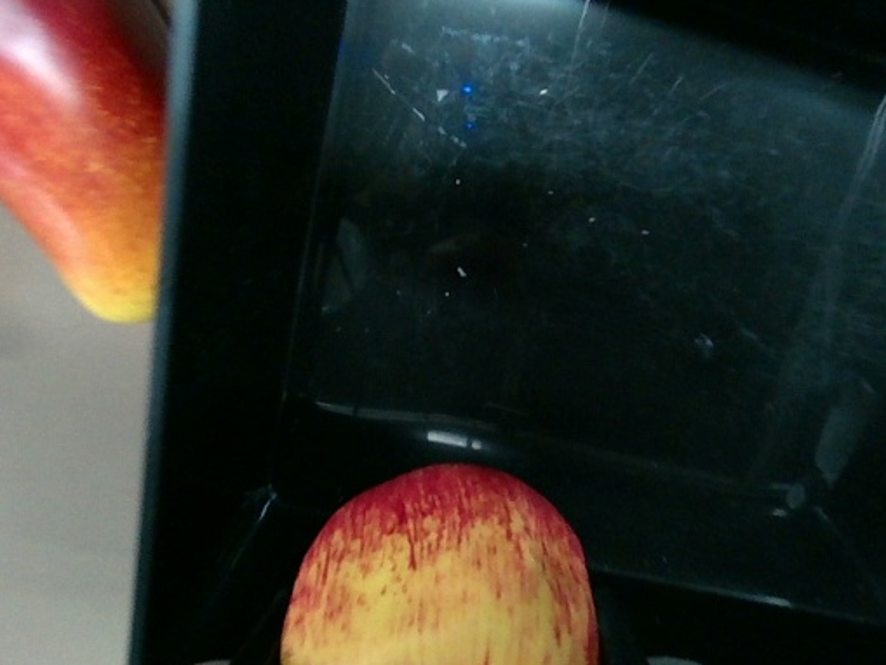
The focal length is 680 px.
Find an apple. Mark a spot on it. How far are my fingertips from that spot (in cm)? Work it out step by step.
Where the fingertips would meet: pixel (450, 617), depth ≈ 16.4 cm
Apple: pixel (443, 638), depth ≈ 11.9 cm
Forward = object depth - fingertip depth = 11.9 - 16.4 = -4.5 cm
Right of the fingertips ≈ 0.2 cm
Down from the fingertips ≈ -1.4 cm
Distance = √(forward² + right² + down²) = √((-4.5)² + 0.2² + (-1.4)²) = 4.7 cm
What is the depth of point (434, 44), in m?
0.211
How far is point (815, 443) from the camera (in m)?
0.274
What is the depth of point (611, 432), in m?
0.271
